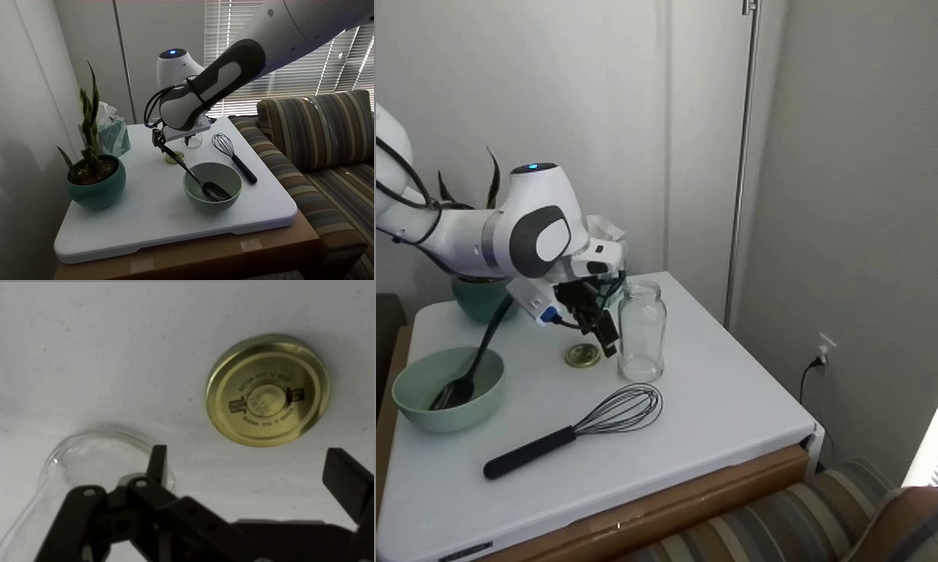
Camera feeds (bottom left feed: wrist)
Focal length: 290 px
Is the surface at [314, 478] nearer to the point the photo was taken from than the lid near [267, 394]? No
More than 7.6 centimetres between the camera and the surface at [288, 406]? Yes
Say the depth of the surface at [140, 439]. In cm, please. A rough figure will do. 19
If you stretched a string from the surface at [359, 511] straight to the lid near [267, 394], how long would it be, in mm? 71
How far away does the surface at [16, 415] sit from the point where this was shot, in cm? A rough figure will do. 19
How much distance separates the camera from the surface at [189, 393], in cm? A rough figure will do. 17
